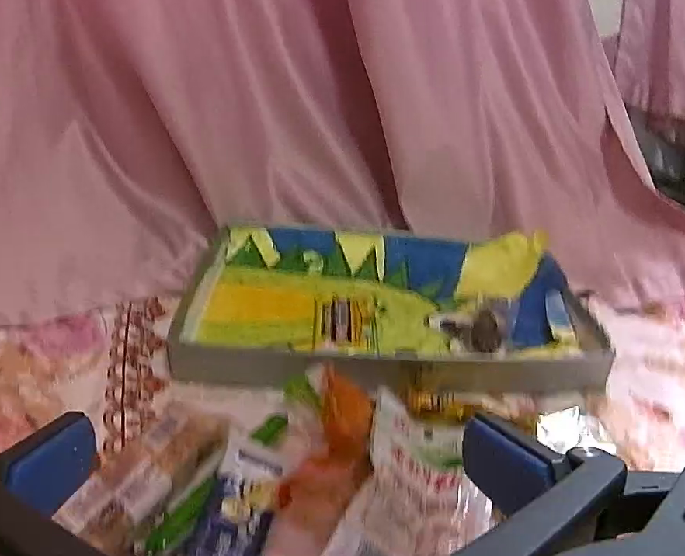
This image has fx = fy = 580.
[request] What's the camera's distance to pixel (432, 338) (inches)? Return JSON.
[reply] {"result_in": 19.4}
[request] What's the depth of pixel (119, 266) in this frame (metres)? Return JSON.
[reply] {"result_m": 0.547}
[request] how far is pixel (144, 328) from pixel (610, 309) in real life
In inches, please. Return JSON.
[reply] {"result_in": 17.8}
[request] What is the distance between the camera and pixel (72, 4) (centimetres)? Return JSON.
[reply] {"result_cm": 47.2}
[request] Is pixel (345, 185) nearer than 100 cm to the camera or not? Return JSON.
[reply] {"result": true}
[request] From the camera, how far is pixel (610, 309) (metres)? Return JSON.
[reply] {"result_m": 0.549}
